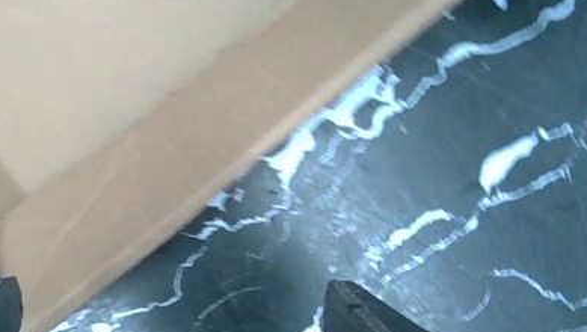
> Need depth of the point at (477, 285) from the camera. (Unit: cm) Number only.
25.7
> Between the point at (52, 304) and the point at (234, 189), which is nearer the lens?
point at (52, 304)
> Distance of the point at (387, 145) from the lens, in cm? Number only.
25.8
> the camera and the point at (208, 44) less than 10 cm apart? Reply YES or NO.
NO.
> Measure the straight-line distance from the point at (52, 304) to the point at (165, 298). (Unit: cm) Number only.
6.9
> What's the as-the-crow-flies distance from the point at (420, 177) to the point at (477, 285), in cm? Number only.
4.7
